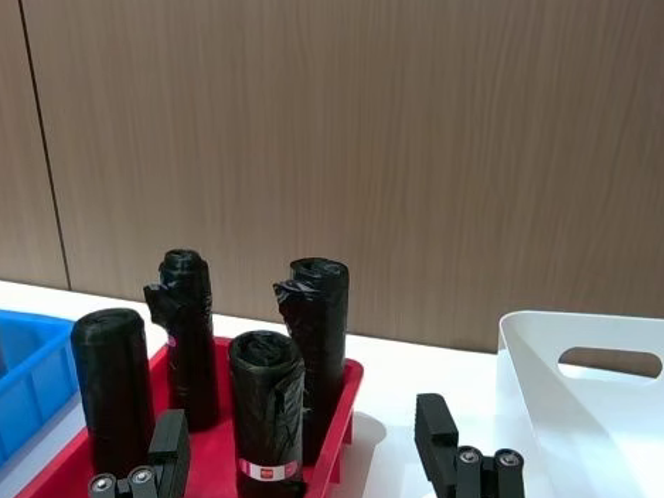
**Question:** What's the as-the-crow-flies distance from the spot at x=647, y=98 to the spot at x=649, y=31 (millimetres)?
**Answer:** About 55 millimetres, straight-line.

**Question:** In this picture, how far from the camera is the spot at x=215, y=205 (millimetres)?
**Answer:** The spot at x=215, y=205 sits about 641 millimetres away.

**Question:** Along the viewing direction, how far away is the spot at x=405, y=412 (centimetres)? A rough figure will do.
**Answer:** Roughly 53 centimetres from the viewpoint.

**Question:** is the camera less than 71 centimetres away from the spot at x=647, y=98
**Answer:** yep

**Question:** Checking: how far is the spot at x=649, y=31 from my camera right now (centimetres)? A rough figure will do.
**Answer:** Depth: 48 centimetres.

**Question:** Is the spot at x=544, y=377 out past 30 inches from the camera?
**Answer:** nope

